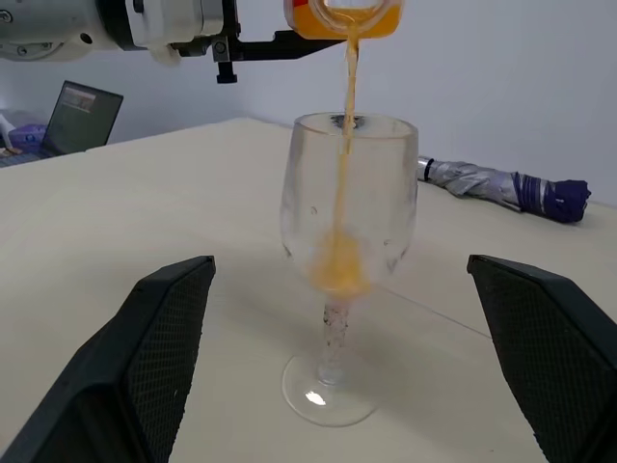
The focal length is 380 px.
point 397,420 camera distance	24 centimeters
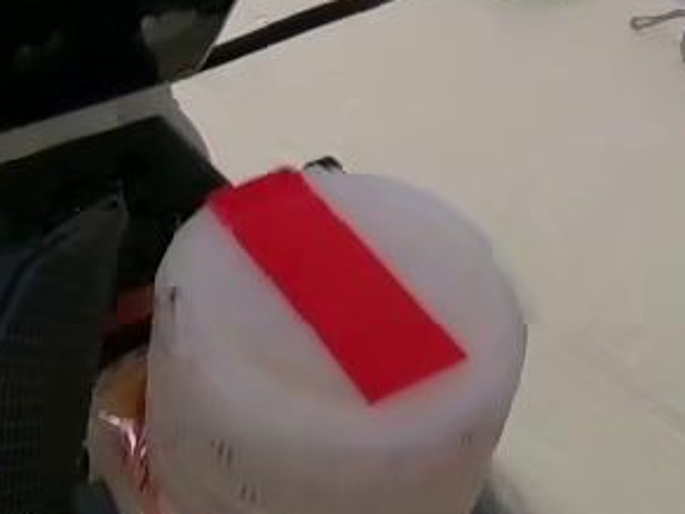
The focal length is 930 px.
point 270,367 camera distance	10 centimeters
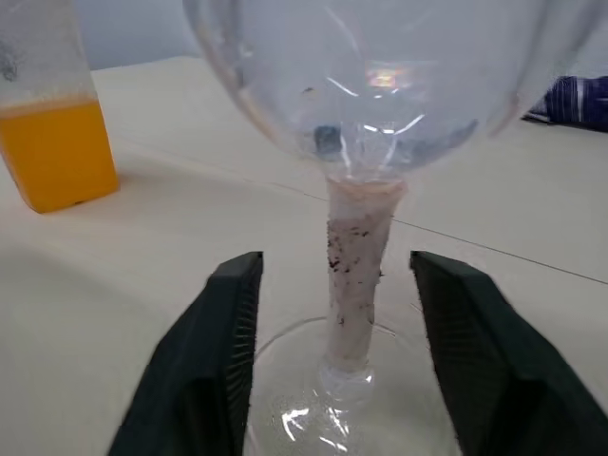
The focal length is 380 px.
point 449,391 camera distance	8 centimeters
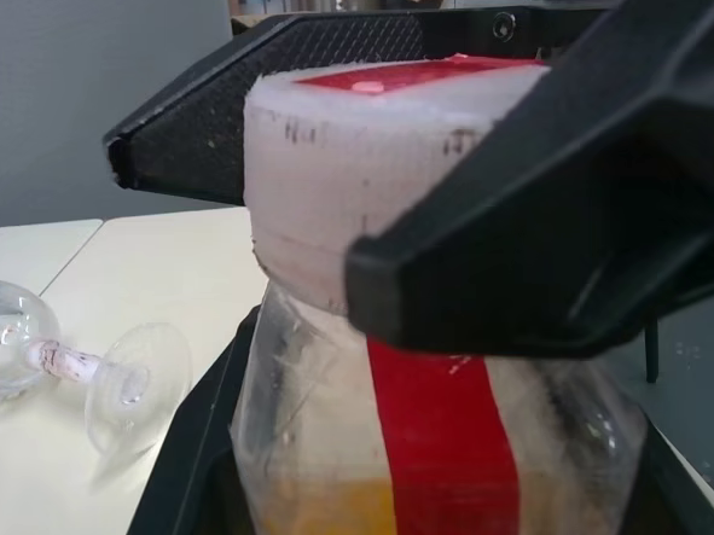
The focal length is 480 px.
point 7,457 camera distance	24 centimeters
